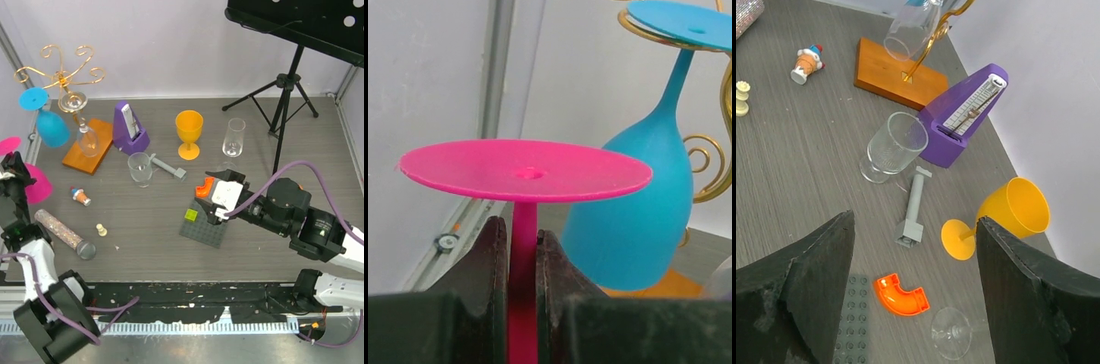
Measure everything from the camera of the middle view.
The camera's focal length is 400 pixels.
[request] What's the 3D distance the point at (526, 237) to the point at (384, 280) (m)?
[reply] Looks like 0.385 meters.
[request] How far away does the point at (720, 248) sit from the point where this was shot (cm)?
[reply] I'd say 62.4 centimeters.
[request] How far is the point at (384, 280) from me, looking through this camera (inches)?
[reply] About 17.4 inches from the camera.
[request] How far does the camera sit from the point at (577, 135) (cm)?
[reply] Maybe 63.2 centimeters.
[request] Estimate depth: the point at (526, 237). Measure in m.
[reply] 0.117 meters, roughly.
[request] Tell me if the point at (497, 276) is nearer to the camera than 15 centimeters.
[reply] yes
